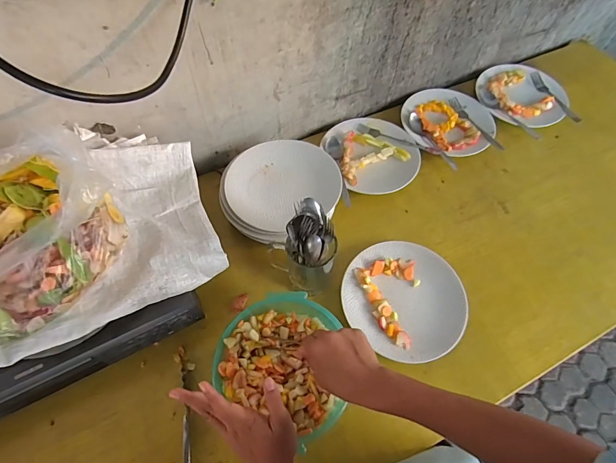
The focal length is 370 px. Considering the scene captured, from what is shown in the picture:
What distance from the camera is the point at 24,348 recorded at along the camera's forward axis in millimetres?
449

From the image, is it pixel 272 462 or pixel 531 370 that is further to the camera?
pixel 531 370

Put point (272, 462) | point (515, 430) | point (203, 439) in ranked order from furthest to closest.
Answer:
1. point (203, 439)
2. point (272, 462)
3. point (515, 430)

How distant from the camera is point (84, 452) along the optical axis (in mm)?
505

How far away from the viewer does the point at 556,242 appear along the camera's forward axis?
0.699 metres

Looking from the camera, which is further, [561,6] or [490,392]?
[561,6]

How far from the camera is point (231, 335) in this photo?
0.527 m

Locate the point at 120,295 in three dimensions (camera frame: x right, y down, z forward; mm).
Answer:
(-246, 84, 485)

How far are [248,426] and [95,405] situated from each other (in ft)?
0.872

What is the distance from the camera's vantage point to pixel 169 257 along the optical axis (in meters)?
0.517

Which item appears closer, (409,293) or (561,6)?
(409,293)

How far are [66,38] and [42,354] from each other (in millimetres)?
397

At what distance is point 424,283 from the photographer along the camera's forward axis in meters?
0.629

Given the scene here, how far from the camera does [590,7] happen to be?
3.128 ft

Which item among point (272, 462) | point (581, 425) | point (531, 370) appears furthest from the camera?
point (581, 425)

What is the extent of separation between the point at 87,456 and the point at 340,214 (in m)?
0.529

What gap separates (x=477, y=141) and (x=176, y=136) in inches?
24.06

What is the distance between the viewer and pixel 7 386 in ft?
1.541

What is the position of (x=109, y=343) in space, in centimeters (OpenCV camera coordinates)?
(-26.8, 15.1, 49.8)

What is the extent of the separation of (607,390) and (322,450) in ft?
4.523

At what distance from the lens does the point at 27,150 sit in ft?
1.420

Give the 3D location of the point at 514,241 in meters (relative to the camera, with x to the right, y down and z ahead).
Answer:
(0.387, 0.019, 0.693)

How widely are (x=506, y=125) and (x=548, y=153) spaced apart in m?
0.108
